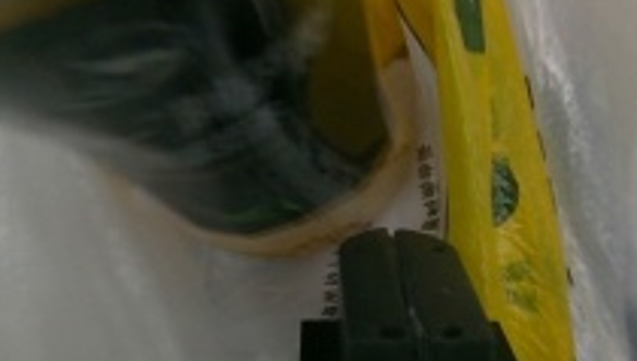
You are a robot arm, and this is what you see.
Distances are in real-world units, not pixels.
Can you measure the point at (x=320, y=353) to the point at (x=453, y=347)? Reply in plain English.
It comes to 0.018 metres.
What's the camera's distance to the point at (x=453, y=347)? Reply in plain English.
0.076 metres or so.
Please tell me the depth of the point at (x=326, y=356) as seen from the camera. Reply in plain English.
That's 0.084 metres.
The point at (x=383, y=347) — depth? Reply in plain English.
Looks like 0.076 metres.
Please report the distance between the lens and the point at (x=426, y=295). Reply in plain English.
Depth: 0.087 metres.
